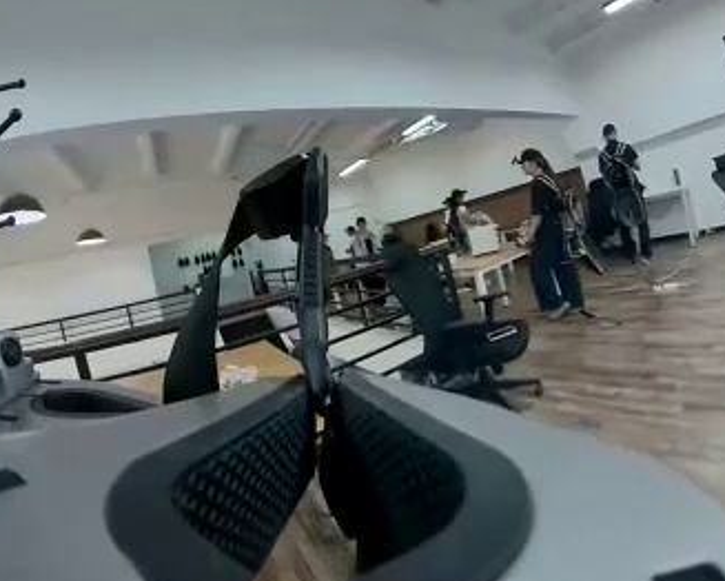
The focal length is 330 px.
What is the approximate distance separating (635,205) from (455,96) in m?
2.662

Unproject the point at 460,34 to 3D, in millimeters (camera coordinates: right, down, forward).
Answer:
(1047, -2497, 2685)

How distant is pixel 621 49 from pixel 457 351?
4.264m

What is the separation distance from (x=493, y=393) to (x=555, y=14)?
4148 mm

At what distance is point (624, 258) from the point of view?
3.874 m

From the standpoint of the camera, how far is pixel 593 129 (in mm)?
3689

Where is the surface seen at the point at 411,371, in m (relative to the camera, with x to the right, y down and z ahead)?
(0.309, 0.517, 2.164)

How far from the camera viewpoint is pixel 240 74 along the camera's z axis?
5.709 ft

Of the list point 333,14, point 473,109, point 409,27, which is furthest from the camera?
point 473,109

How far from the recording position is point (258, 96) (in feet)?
5.945

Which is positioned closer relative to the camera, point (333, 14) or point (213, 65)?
point (213, 65)

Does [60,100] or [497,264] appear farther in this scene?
[497,264]

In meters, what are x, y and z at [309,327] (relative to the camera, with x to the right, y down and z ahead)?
(-0.017, 0.012, 0.110)

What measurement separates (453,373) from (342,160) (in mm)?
4472

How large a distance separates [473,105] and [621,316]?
2296mm

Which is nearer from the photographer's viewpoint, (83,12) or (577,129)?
(83,12)

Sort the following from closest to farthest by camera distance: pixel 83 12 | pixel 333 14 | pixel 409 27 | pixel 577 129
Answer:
pixel 83 12 < pixel 333 14 < pixel 409 27 < pixel 577 129

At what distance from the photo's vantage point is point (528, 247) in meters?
2.896

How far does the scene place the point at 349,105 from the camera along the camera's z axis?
2.149 meters

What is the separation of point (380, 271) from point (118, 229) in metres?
5.118

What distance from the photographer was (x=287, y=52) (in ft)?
6.182

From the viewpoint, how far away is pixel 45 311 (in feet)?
14.069

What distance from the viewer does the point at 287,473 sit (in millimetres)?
96
